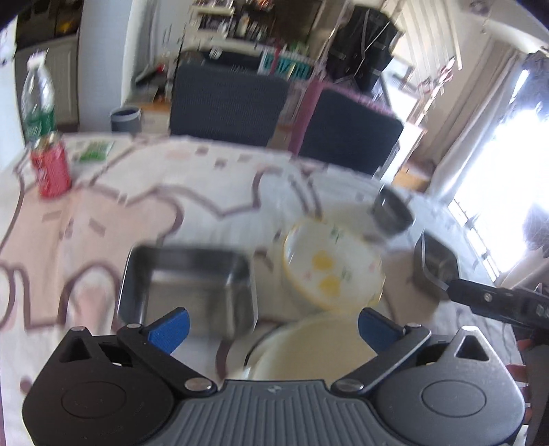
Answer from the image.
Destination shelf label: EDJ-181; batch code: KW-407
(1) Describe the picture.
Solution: A robot gripper's dark fingers reach over a table with a patterned cloth, holding a grey tray, pale dishes, dark cups, a bottle and a can, with dark chairs behind and a person's hand at the right.
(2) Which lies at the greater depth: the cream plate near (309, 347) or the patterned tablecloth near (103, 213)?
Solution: the patterned tablecloth
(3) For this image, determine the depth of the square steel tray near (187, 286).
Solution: approximately 11.5 inches
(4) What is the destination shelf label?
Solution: EDJ-181
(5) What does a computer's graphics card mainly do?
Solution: Renders images for display
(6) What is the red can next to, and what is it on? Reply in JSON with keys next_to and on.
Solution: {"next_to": "green bottle", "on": "table"}
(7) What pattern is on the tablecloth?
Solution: It has small, scattered leaf-like or petal-like marks on a pale background.
